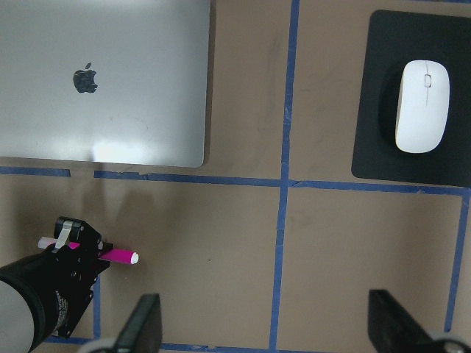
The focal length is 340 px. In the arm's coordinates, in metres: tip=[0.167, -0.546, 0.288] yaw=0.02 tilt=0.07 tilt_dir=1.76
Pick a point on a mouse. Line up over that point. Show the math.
Mouse: pixel (424, 91)
Where the gripper would land: (249, 209)
Gap right in the picture ≈ 0.209 m
Gap up in the picture ≈ 0.142 m
Picture right, in the arm's axes = (cos(yaw), sin(yaw)) = (cos(0.02), sin(0.02)) = (1.000, 0.020)
Picture up, in the arm's axes = (-sin(yaw), cos(yaw)) = (-0.020, 1.000)
Move = gap right × picture right + gap up × picture up = 0.209 × (1.000, 0.020) + 0.142 × (-0.020, 1.000) = (0.206, 0.146) m
New position = tip + move = (0.167, -0.546) + (0.206, 0.146) = (0.373, -0.400) m
Distance to move = √(0.206² + 0.146²) = 0.252 m
Lined up already (within 0.02 m)? 0.252 ≥ 0.02, so no
